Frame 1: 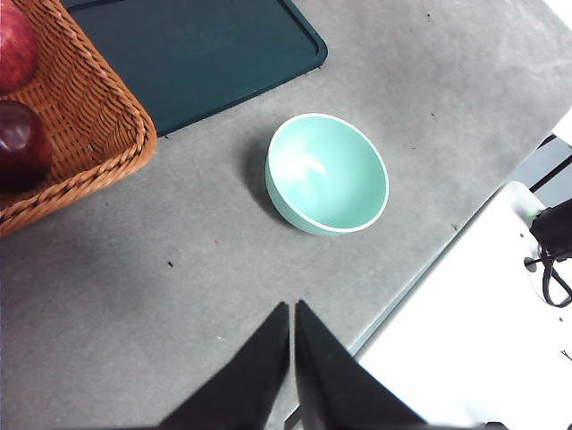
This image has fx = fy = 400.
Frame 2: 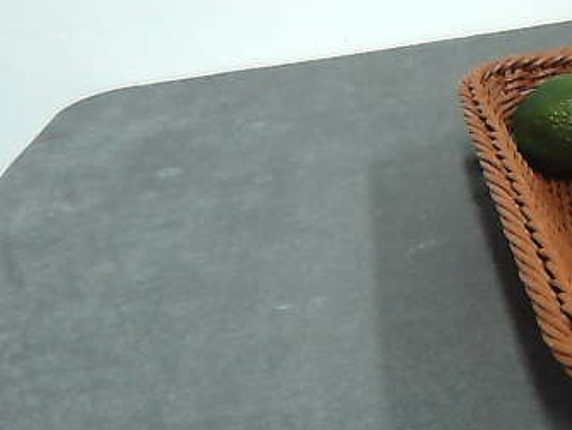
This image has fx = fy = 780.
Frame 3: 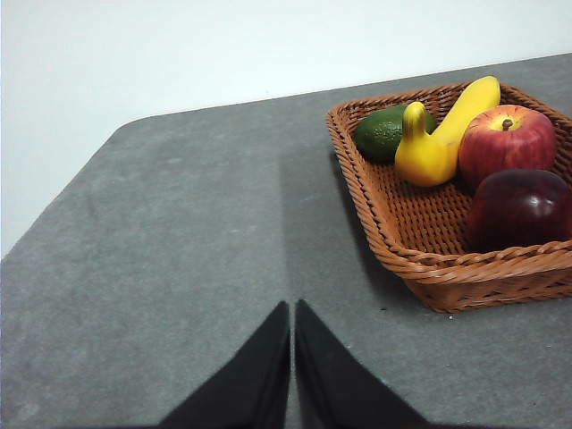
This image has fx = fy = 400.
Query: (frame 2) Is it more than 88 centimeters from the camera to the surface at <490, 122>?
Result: Nope.
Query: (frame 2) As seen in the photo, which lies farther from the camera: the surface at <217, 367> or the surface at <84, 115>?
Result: surface at <84, 115>
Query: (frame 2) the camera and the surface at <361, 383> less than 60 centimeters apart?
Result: Yep.
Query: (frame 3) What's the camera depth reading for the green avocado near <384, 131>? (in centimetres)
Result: 40.7
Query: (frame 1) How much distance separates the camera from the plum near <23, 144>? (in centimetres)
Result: 27.1
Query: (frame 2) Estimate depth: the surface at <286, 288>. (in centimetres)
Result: 39.8
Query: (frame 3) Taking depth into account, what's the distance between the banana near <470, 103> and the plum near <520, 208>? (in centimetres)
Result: 17.1
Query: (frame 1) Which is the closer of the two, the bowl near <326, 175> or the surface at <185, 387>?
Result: surface at <185, 387>
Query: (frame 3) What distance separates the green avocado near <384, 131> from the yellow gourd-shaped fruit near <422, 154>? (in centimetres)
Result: 9.1
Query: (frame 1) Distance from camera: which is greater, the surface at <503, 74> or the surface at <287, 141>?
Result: surface at <503, 74>
